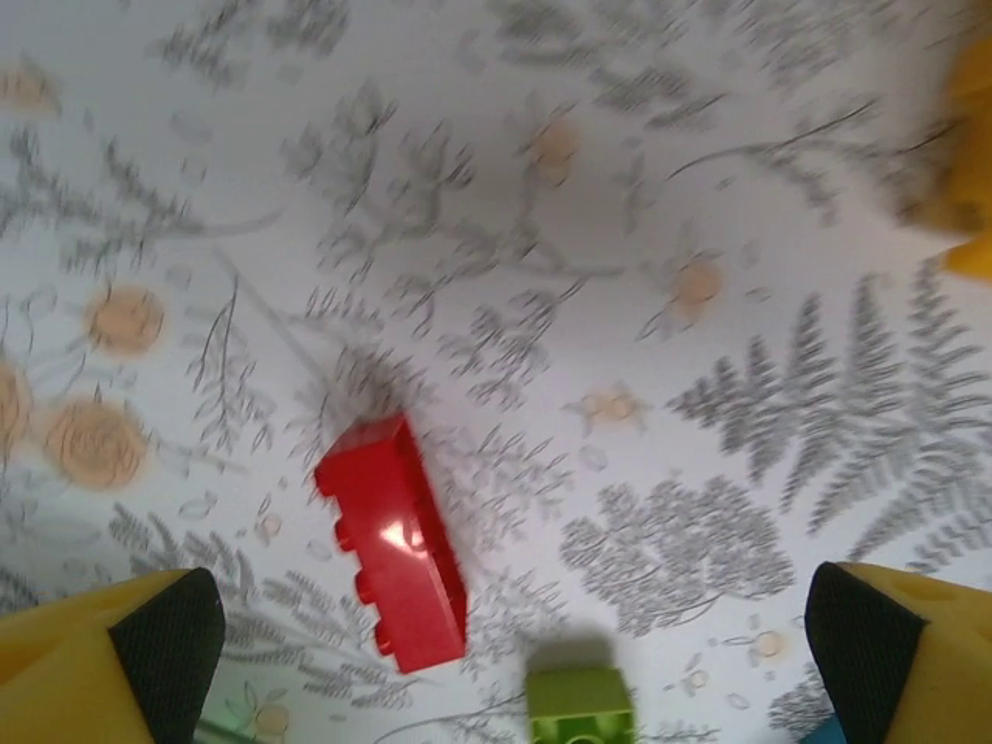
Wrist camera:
> Is the x-value of the red brick at (392,540) larger than that of the small lime brick at (582,710) in the image?
A) no
B) yes
A
> Suppose a tracker confused the two and placed the small lime brick at (582,710) at the red brick at (392,540)'s location. In the image, is its error toward the left or right?
A) left
B) right
A
